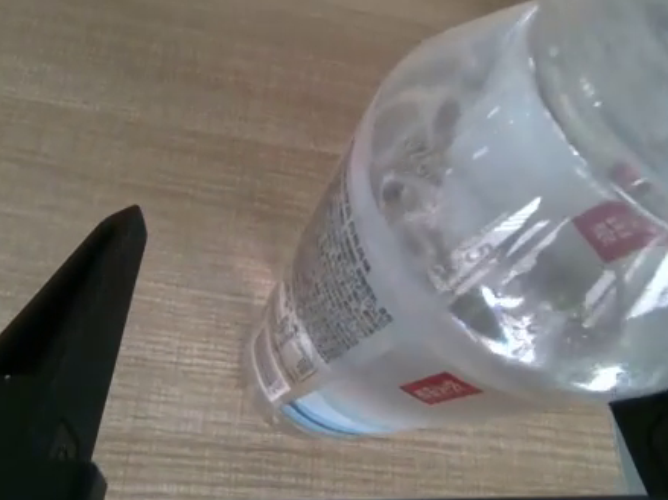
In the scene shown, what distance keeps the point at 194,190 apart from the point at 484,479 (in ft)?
0.620

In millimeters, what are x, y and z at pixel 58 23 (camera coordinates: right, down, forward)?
(-146, -120, 249)

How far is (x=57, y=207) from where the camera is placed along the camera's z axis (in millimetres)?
214

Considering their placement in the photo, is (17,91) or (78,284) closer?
(78,284)

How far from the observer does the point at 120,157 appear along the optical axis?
0.232 metres

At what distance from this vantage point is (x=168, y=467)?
0.189 metres

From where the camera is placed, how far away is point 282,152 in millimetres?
262

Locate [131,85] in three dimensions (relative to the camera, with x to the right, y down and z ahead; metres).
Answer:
(-0.106, -0.086, 0.249)

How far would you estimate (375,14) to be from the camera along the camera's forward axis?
323mm

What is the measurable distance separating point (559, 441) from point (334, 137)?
7.50 inches

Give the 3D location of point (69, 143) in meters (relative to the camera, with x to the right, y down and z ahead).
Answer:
(-0.127, -0.051, 0.227)

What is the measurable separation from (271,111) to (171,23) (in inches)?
3.04

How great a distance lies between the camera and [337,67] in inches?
11.66

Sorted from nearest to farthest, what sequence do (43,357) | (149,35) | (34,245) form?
1. (43,357)
2. (34,245)
3. (149,35)

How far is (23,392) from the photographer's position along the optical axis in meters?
0.070

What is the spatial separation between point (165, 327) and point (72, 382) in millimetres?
134

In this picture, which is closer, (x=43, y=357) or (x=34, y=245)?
(x=43, y=357)

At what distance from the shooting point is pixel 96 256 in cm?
9.7

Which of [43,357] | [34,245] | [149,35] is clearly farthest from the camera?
[149,35]

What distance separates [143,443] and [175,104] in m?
0.166

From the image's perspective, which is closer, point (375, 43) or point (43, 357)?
point (43, 357)

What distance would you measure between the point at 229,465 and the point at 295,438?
2.9 cm

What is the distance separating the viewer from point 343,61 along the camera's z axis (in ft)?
0.982
